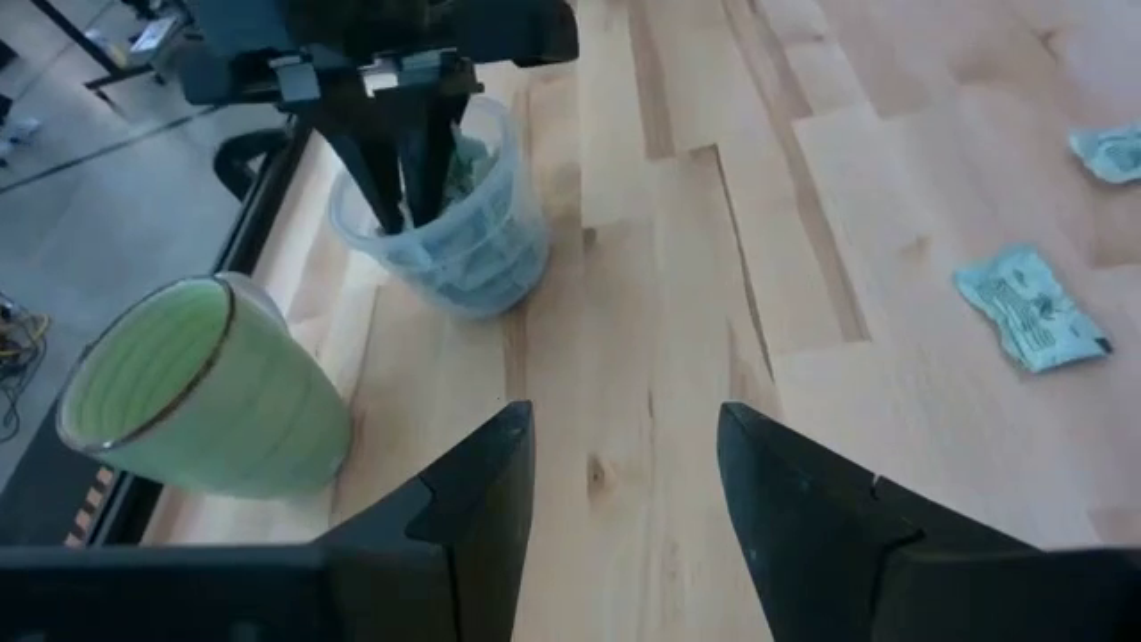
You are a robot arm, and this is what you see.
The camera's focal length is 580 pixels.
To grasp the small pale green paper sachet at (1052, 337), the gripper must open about 3.2 centimetres.
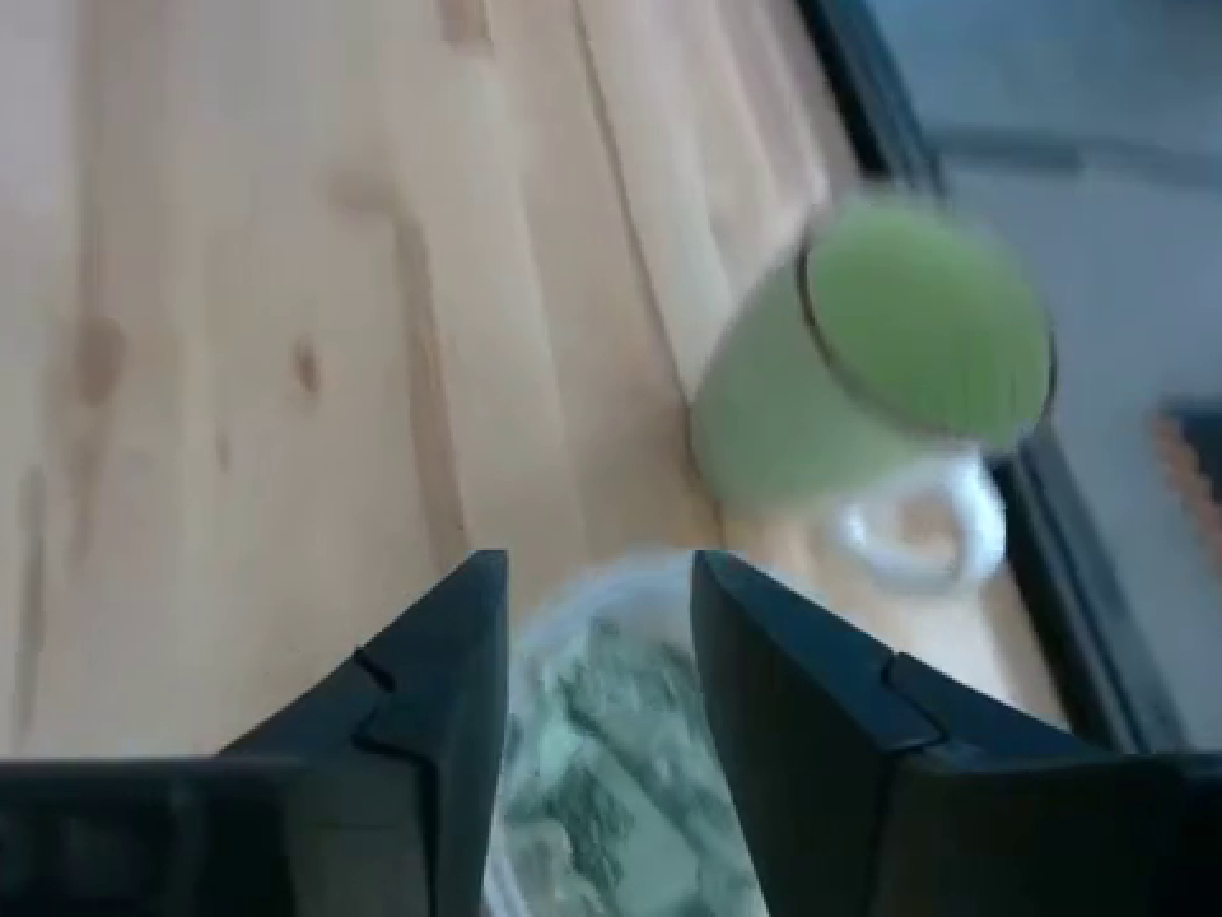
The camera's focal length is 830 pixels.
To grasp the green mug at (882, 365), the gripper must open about 8.6 centimetres.
